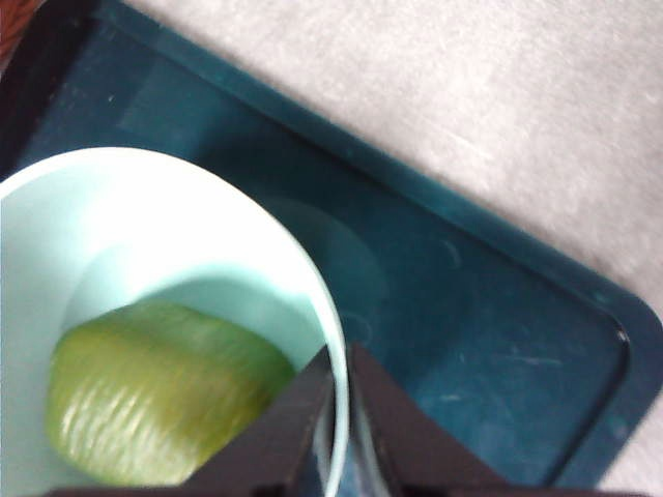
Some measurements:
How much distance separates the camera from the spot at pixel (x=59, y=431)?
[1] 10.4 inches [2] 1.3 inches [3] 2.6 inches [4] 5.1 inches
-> 4
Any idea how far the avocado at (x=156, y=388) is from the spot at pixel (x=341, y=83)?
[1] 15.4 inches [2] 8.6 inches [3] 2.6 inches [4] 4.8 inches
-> 4
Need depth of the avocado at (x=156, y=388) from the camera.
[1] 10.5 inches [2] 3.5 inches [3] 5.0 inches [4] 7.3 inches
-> 3
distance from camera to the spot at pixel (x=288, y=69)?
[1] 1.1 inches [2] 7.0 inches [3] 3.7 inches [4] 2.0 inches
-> 2
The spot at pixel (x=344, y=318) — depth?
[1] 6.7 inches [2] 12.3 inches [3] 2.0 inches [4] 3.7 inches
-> 1
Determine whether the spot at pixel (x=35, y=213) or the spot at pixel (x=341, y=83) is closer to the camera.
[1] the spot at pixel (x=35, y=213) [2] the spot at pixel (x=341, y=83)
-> 1
